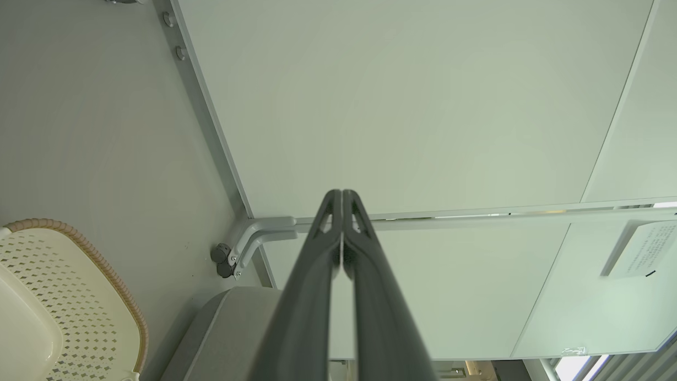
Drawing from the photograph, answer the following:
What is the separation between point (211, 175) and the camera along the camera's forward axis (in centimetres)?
88.3

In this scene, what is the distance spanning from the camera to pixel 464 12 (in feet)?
1.983

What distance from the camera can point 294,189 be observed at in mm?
916

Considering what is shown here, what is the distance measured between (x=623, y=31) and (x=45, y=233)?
115.7cm

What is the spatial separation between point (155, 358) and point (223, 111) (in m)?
0.652

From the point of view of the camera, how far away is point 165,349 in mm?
648

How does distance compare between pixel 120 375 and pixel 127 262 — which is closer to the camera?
pixel 120 375

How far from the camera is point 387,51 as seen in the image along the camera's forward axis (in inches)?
26.09

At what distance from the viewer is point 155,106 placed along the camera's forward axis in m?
0.648

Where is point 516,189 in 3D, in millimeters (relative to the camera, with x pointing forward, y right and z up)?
(866, 577, 4)

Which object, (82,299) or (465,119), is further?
(465,119)

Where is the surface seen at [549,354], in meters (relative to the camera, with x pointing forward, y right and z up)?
(1.348, 1.073, -0.836)

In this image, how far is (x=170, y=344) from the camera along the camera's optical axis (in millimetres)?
665

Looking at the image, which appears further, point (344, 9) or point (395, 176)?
point (395, 176)

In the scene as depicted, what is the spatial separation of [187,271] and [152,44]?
23.73 inches

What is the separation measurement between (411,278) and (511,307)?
0.497 meters

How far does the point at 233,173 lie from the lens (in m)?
0.888
